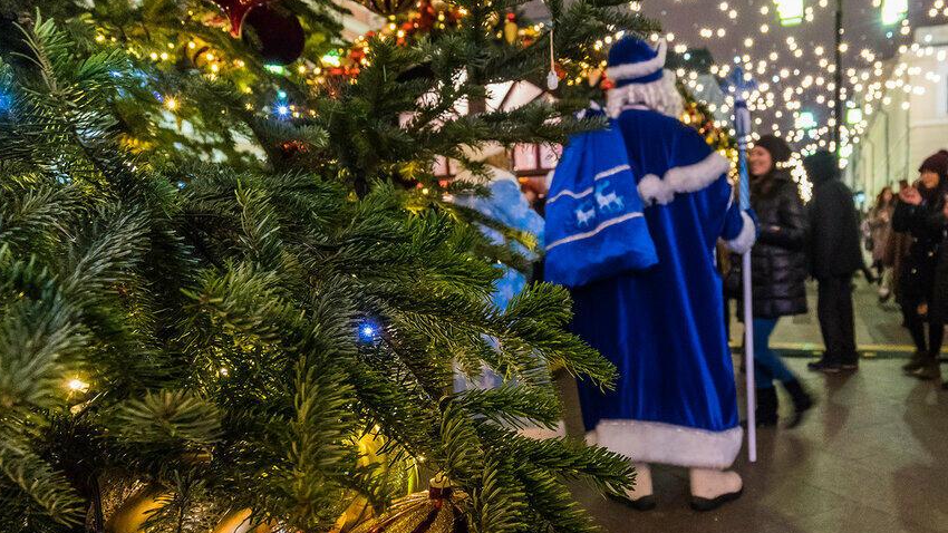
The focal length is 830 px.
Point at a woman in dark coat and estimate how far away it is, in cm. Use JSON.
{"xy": [775, 273], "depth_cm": 459.8}
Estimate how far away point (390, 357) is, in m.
1.13
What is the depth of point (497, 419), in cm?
113.3
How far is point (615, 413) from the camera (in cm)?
339.8
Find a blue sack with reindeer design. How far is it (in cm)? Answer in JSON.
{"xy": [595, 210], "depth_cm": 319.3}
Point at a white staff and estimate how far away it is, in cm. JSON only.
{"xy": [747, 269], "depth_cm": 381.6}
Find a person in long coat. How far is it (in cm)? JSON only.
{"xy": [668, 297], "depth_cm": 327.7}
